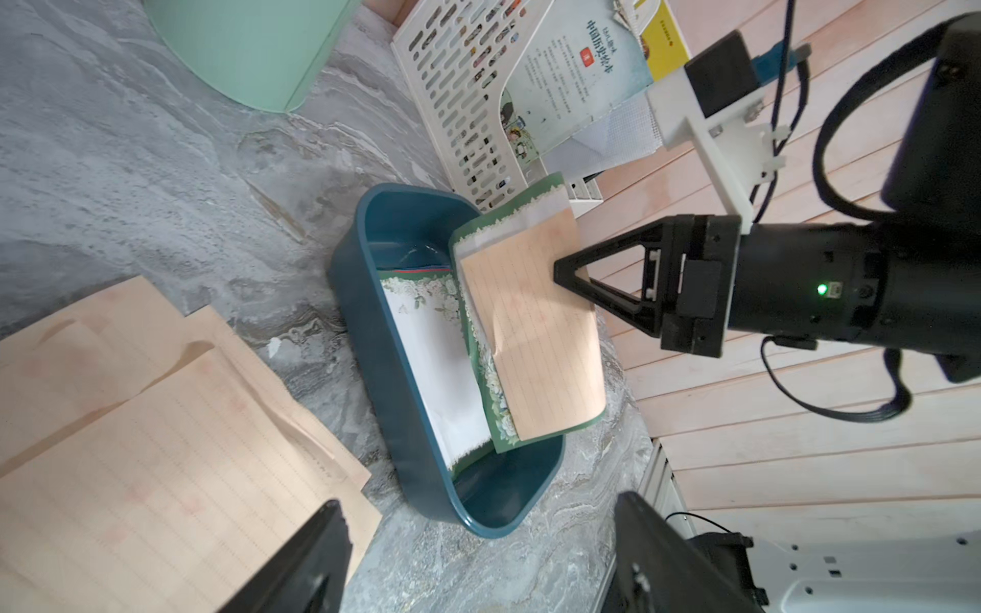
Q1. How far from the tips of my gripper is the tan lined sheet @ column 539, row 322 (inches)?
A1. 6.2 inches.

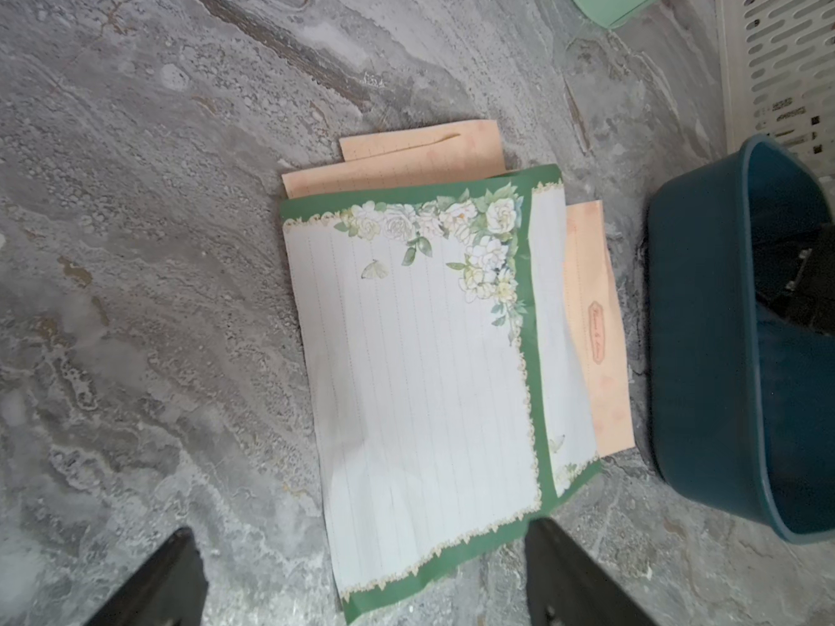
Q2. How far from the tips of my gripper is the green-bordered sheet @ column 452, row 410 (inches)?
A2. 4.3 inches.

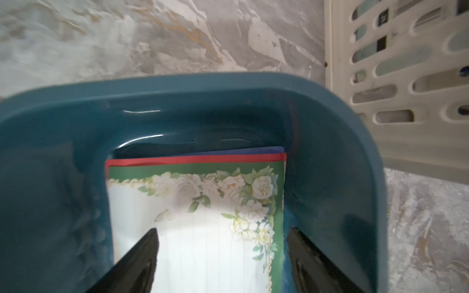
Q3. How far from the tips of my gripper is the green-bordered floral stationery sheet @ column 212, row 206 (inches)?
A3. 0.8 inches.

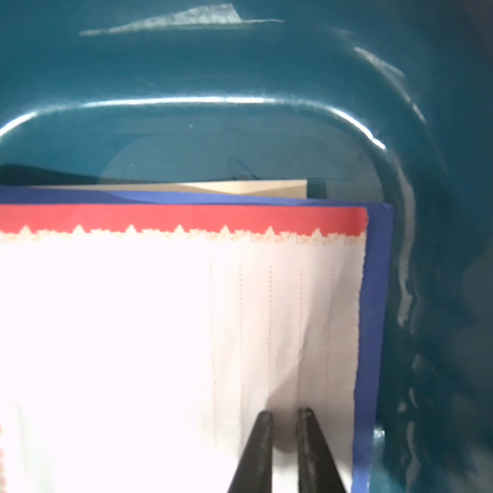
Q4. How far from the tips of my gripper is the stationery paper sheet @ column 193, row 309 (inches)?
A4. 1.8 inches.

